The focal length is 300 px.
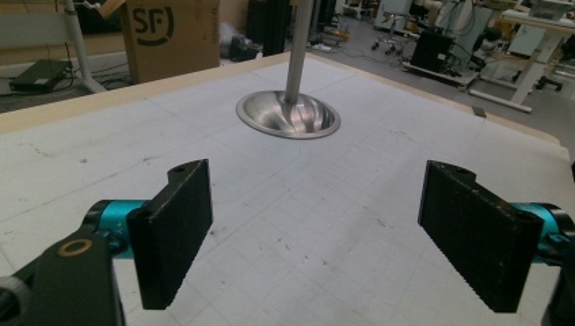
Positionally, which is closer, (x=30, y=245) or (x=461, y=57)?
(x=30, y=245)

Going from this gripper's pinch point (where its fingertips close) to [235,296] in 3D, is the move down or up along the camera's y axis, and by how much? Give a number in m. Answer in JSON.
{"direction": "down", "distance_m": 0.079}

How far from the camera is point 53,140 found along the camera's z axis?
0.979 ft

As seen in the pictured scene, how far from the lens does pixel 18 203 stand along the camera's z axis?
0.226 m

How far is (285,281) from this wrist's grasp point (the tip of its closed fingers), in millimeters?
118

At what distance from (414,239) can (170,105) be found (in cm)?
34.0

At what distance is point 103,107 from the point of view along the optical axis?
1.213ft

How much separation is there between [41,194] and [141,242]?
0.781 feet

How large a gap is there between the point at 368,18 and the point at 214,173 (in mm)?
4431

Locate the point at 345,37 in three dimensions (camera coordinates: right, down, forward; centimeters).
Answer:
(67.9, -148.7, 347.2)

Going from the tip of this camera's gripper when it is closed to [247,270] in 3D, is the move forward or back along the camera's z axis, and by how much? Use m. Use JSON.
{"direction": "forward", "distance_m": 0.093}

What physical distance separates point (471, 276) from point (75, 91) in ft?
6.727

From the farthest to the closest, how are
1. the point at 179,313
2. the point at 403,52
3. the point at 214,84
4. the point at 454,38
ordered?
the point at 403,52, the point at 454,38, the point at 214,84, the point at 179,313

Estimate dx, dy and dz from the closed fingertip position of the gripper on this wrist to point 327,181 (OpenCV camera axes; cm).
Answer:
(3.2, 1.2, 19.5)

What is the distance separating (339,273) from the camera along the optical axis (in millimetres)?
216

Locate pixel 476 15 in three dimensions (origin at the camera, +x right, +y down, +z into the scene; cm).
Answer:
(179.2, -139.8, 276.7)

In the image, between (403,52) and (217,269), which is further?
(403,52)

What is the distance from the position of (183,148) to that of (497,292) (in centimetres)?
30.3

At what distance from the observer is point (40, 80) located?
5.260 ft

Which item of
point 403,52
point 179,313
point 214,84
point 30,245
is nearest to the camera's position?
point 179,313

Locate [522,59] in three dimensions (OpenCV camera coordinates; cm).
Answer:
(253.3, -112.1, 314.5)

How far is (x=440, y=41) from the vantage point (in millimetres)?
2798

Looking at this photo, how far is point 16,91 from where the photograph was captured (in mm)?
1571

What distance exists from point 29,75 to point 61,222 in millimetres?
1991

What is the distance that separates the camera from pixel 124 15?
1.513m

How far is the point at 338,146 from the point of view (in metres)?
0.375

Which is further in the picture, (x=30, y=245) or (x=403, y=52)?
(x=403, y=52)
